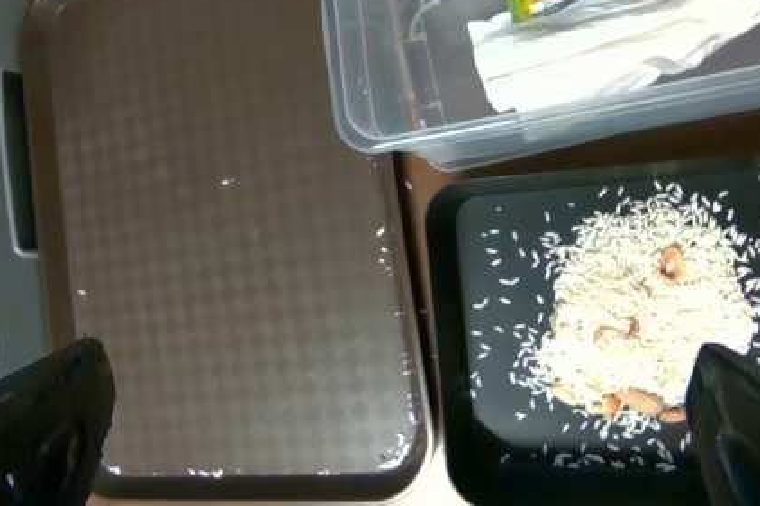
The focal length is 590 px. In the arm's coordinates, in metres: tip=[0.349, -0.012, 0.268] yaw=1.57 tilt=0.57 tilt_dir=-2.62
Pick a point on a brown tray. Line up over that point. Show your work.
Brown tray: pixel (220, 225)
Spot straight below the gripper: (531, 263)
Error right in the image ~ -0.219 m
Error up in the image ~ 0.020 m
Image right, in the arm's axes = (cos(yaw), sin(yaw)) = (cos(1.57), sin(1.57)) = (0.001, 1.000)
Image up, in the arm's axes = (-sin(yaw), cos(yaw)) = (-1.000, 0.001)
Move = error right * image right + error up * image up = -0.219 * (0.001, 1.000) + 0.020 * (-1.000, 0.001) = (-0.020, -0.219) m
New position = tip + move = (0.349, -0.012) + (-0.020, -0.219) = (0.329, -0.231) m
Distance to move = sqrt((-0.020)**2 + (-0.219)**2) = 0.220 m
Already lined up (within 0.02 m)? 0.220 >= 0.02, so no
